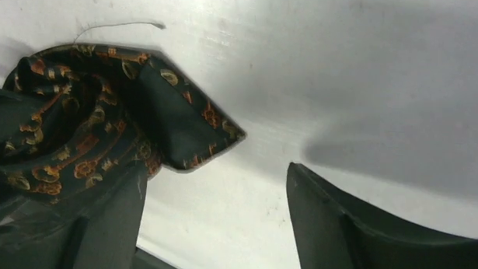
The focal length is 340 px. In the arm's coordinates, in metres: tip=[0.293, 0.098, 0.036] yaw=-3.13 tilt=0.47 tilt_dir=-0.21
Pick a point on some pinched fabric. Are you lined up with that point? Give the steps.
Pinched fabric: at (95, 129)
Where the gripper would land: (233, 137)
Offset right in the image: about -0.058 m
Offset up in the image: about 0.005 m
Image right, in the arm's axes = (cos(yaw), sin(yaw)) = (cos(-3.13), sin(-3.13)) = (-1.000, -0.012)
Image up, in the arm's axes = (-sin(yaw), cos(yaw)) = (0.012, -1.000)
Move = offset right * image right + offset up * image up = -0.058 * (-1.000, -0.012) + 0.005 * (0.012, -1.000) = (0.058, -0.004) m
Goal = tip + move = (0.293, 0.098) + (0.058, -0.004) = (0.351, 0.094) m
Length of the move = sqrt(0.058^2 + (-0.004)^2) = 0.058 m
Lined up (within 0.02 m)? 0.058 >= 0.02, so no
